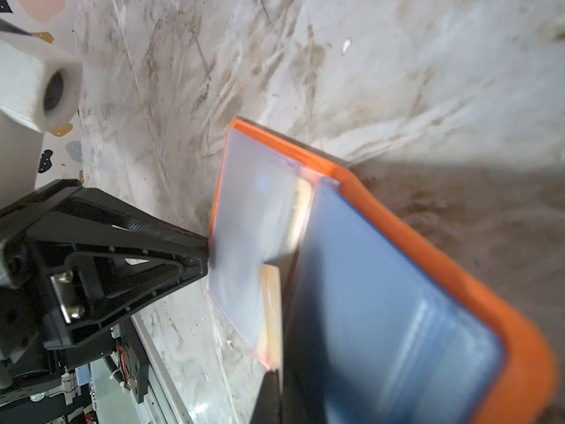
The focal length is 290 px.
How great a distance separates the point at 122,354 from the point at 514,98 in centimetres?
42.7

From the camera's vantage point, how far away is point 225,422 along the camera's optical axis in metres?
0.189

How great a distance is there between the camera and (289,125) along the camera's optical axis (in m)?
0.120

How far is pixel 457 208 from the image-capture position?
7.6cm

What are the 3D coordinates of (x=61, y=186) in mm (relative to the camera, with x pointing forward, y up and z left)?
(183, 15, 141)

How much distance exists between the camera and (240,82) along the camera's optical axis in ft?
0.465

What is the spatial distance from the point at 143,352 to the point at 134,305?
0.201 m

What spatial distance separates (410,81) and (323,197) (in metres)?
0.041

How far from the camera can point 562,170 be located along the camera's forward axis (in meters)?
0.061

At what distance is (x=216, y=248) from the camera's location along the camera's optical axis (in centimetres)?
16.3

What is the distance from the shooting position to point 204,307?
196 millimetres

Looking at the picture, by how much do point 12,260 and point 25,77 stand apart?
0.228ft

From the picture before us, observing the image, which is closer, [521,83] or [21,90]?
[521,83]

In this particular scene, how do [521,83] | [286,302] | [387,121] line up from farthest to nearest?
[286,302] > [387,121] > [521,83]

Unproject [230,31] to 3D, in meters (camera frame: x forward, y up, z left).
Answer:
(0.144, 0.083, 0.026)

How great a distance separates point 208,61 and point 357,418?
16.7cm

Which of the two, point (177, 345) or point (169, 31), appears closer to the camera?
point (169, 31)

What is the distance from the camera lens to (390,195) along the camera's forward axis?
0.296 feet

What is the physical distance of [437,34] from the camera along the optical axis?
3.03 inches

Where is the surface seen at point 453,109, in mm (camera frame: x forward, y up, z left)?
(76, 25, -45)

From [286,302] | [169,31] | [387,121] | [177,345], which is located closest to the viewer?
[387,121]

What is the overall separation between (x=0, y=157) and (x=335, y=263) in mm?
153
